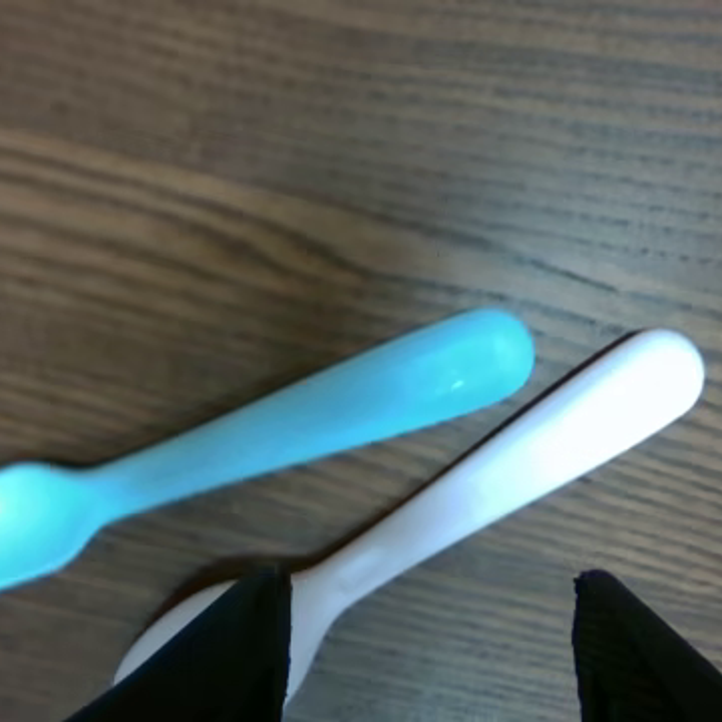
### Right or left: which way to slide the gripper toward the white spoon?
For the white spoon, it's right.

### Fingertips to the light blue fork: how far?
It's 10 cm.

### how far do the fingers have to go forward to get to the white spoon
About 6 cm.

